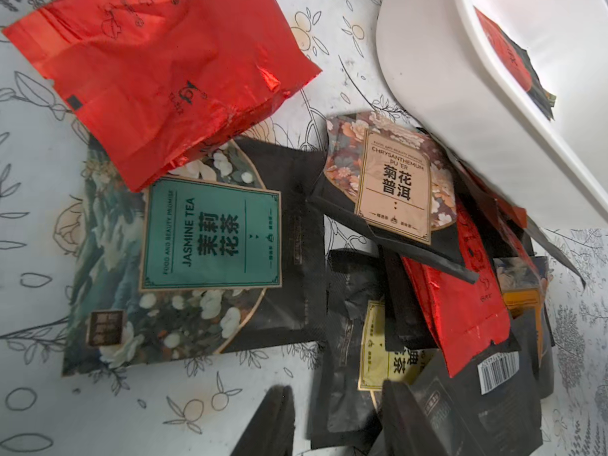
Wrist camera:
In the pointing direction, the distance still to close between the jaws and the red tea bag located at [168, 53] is 6 centimetres.
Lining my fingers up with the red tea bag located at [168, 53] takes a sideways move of 5 centimetres left.
